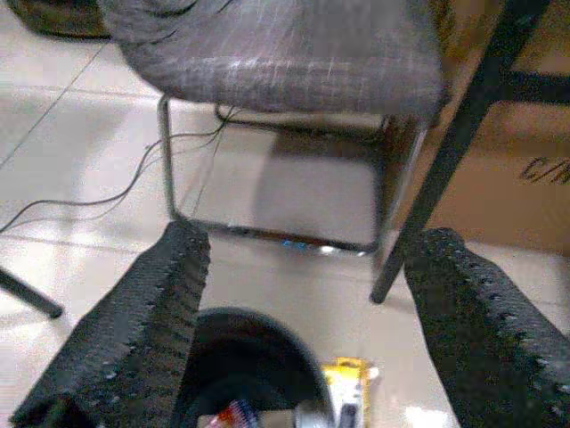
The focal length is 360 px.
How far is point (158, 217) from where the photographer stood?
89.9 centimetres

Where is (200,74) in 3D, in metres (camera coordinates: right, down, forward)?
(-0.123, -0.203, 0.534)

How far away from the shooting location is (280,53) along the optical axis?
20.92 inches

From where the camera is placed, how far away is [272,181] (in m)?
0.967

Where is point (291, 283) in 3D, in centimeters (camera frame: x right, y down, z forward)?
(1.8, 16.1, 80.2)

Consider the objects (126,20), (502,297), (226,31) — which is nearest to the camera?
(502,297)

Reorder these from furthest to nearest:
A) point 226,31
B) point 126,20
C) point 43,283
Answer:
point 43,283 → point 226,31 → point 126,20

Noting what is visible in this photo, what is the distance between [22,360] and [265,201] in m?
0.603

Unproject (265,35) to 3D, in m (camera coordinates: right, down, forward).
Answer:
(-0.028, -0.277, 0.566)

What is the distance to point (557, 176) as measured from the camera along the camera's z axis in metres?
0.645

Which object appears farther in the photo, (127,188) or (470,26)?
(127,188)

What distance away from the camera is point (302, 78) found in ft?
1.692

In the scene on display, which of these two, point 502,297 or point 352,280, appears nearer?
point 502,297

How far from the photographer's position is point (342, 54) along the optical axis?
0.526m

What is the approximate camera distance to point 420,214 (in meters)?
0.525

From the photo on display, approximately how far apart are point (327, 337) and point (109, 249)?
0.539 metres

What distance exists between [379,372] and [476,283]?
701 millimetres

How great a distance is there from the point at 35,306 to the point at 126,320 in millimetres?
784

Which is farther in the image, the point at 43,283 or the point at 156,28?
the point at 43,283

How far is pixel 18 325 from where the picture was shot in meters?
0.735

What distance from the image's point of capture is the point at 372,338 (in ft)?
2.389

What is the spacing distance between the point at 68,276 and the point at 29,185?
0.328 metres

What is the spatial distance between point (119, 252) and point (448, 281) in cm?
87.3
